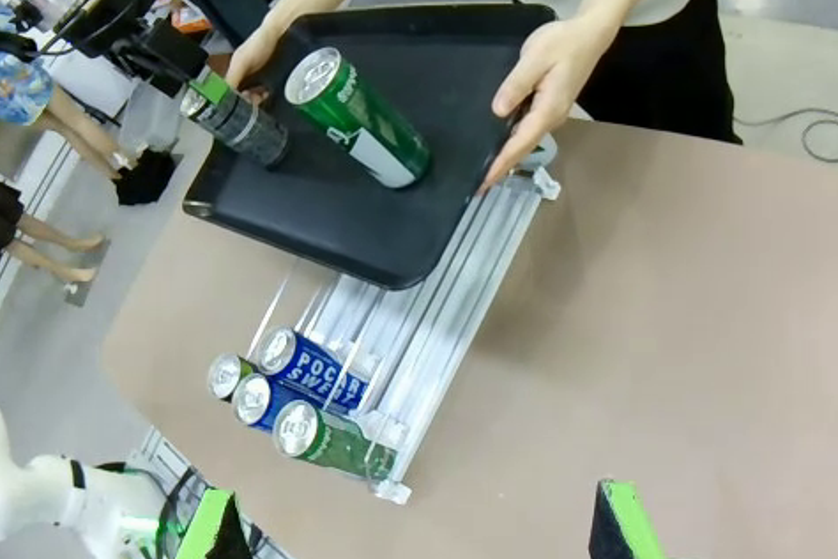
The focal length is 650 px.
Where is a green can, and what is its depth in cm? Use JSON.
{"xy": [327, 87], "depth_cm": 46.7}
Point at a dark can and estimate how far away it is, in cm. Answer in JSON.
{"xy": [287, 356], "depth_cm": 60.3}
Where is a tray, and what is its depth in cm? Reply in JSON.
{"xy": [437, 59], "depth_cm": 60.9}
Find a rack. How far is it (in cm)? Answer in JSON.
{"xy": [405, 338], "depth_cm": 71.1}
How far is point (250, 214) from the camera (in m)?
0.683
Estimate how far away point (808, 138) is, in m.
1.437
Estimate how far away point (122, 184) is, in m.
2.945
